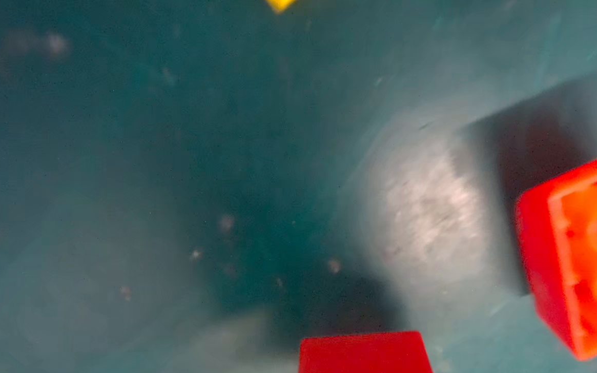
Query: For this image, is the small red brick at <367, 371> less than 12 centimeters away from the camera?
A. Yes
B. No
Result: A
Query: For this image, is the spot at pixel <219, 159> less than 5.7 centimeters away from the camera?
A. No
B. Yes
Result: A
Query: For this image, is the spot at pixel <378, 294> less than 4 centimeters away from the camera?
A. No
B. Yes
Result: A
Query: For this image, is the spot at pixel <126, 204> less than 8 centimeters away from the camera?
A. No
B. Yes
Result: A
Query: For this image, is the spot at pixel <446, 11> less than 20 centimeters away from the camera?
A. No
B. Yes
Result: B
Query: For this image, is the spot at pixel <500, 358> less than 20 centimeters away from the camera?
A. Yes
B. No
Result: A
